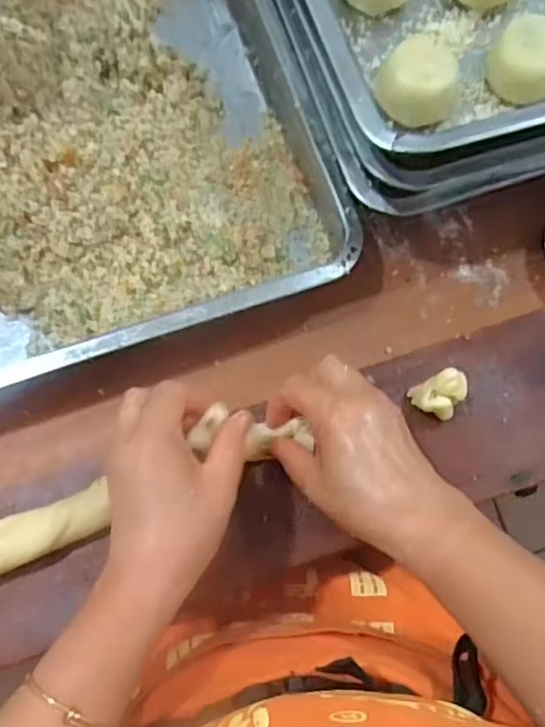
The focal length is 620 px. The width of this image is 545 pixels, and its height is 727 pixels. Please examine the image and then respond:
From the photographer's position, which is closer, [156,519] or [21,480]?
[156,519]

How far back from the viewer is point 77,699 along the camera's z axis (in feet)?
0.97

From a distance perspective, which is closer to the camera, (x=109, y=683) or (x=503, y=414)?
(x=109, y=683)

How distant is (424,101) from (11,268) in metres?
0.31

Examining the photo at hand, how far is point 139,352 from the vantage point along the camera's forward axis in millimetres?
460

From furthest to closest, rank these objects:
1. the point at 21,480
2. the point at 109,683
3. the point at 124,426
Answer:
the point at 21,480 → the point at 124,426 → the point at 109,683

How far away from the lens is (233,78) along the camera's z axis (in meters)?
0.53

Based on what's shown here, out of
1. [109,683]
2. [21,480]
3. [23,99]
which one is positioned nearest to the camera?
[109,683]

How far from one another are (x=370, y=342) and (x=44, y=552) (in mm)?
280

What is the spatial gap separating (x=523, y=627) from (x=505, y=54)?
1.164 ft

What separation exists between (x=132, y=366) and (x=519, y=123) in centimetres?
29.1

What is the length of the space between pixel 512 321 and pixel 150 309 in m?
0.27

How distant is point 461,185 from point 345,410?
182 millimetres

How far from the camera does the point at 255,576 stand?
1.394 ft

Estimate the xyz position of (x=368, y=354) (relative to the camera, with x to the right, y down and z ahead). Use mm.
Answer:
(71, -5, 477)

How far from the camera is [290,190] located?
49.7 cm

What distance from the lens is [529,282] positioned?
490mm

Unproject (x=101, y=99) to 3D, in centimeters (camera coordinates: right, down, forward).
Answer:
(-13.1, -19.7, 51.1)

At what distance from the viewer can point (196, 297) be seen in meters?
0.46

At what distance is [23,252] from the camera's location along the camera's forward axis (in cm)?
47.3

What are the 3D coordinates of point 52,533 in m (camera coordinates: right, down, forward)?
(-0.151, 0.117, 0.412)

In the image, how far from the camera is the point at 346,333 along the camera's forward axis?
1.585ft

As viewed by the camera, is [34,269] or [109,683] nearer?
[109,683]
